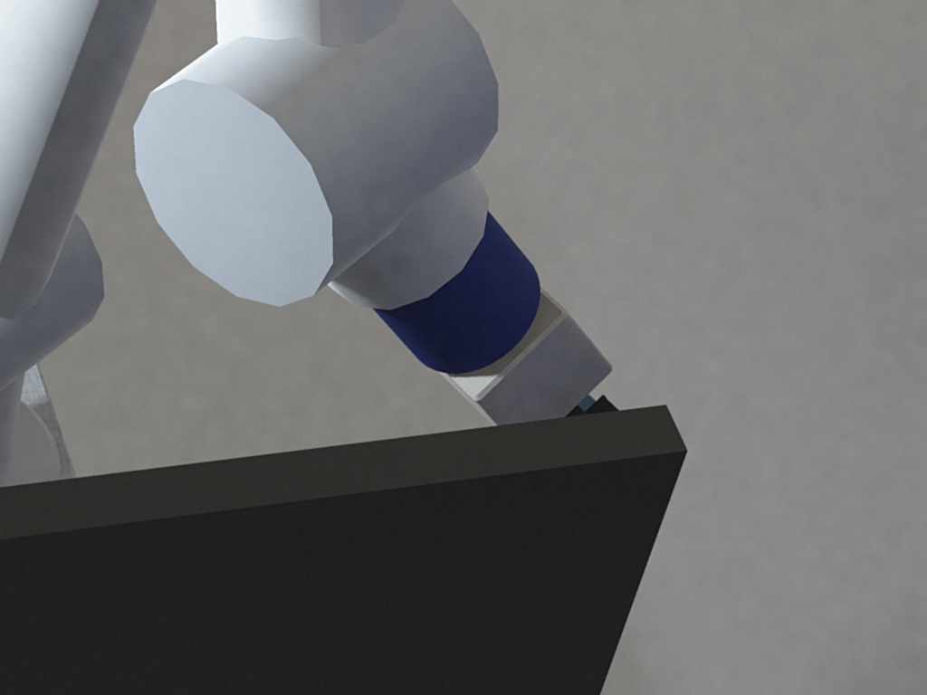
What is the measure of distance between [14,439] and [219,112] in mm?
545

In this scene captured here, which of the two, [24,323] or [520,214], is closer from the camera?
[24,323]

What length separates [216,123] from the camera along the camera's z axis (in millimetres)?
1335

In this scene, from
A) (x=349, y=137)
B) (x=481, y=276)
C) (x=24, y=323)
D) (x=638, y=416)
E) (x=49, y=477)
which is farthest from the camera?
(x=49, y=477)

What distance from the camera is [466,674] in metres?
1.28

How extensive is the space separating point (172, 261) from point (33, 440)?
127.4 centimetres

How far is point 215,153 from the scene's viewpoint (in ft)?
4.41

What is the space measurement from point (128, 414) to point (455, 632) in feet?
5.86

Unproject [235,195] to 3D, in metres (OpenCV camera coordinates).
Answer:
(-0.081, -0.054, 1.350)

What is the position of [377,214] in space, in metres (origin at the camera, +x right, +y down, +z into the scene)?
(-0.031, -0.047, 1.349)

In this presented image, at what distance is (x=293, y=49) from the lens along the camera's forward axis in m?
1.34

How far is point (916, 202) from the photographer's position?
3.38 metres

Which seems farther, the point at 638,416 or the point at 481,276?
the point at 481,276

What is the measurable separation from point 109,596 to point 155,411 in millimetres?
1854

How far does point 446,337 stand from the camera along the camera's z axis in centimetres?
144.3

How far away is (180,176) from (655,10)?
2.15m

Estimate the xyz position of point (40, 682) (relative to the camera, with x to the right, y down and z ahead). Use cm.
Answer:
(-13.4, 10.7, 120.8)

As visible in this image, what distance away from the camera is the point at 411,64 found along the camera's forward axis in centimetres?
135.7

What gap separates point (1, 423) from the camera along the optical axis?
181.3 centimetres

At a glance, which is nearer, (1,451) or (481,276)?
(481,276)

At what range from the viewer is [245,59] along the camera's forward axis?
1338 millimetres

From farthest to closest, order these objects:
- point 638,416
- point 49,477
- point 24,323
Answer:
point 49,477 → point 24,323 → point 638,416

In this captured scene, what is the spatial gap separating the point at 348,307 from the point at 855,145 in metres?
0.54
